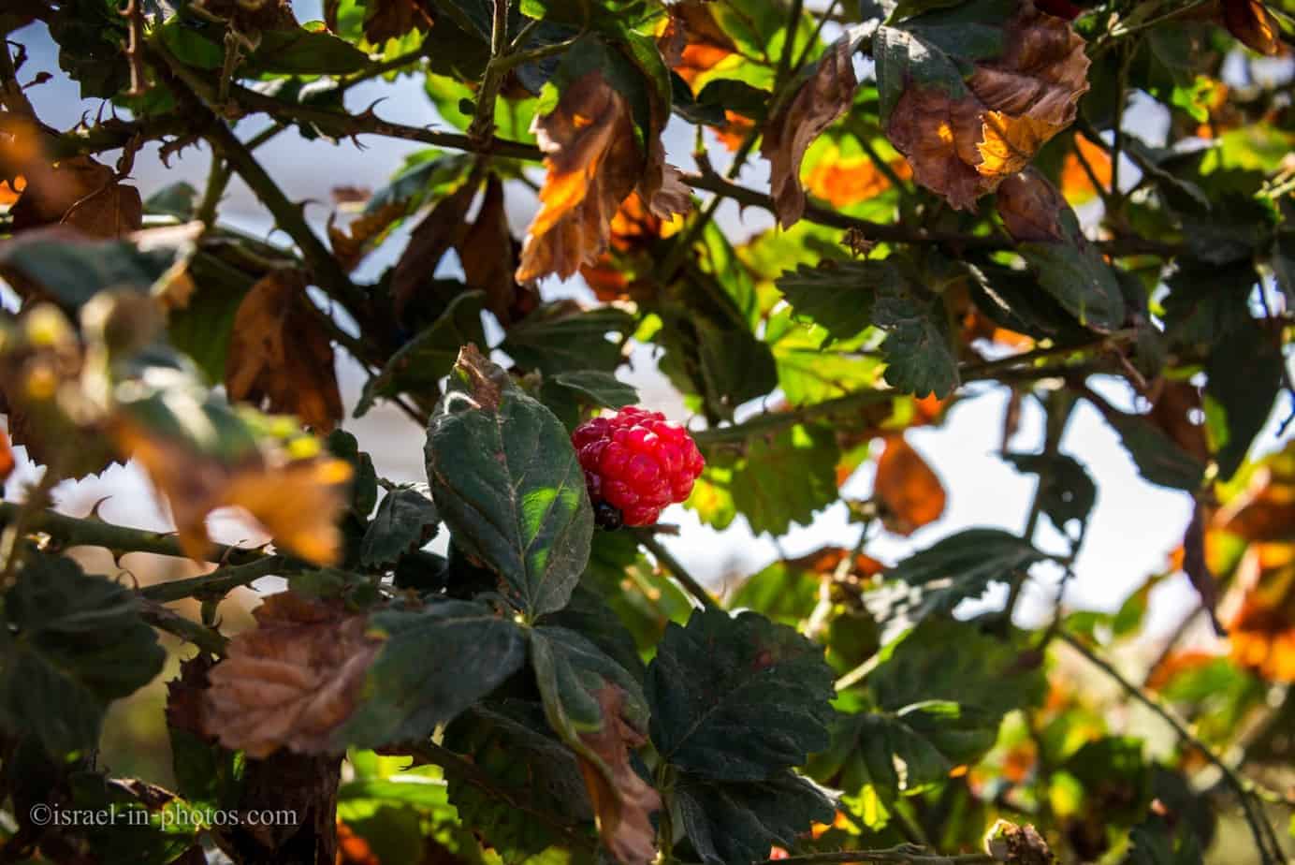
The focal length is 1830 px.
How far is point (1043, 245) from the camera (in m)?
0.281
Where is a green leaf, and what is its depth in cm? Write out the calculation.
Location: (512, 490)
Edges: (458, 368), (560, 607)
Size in the image = √((560 − 458)² + (607 − 368)²) = 260 px
Actual size ≈ 3.2 cm
Distance from the camera = focal length × actual size / size in the image = 1830 × 3.2 / 260 = 22.5 cm
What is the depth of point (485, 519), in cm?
22.1
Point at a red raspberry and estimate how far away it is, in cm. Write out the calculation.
Location: (636, 463)
Edges: (572, 443), (695, 479)
Size in the image = √((695 − 572)² + (479 − 443)²) = 128 px
Actual size ≈ 1.8 cm
Distance from the camera = focal length × actual size / size in the image = 1830 × 1.8 / 128 = 25.7 cm
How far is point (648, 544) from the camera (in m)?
0.309
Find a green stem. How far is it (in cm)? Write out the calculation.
Location: (215, 580)
Edges: (141, 597), (290, 563)
Size in the image = √((290 − 141)² + (597 − 563)²) = 153 px
Actual size ≈ 1.8 cm
Distance from the camera = focal length × actual size / size in the image = 1830 × 1.8 / 153 = 21.5 cm
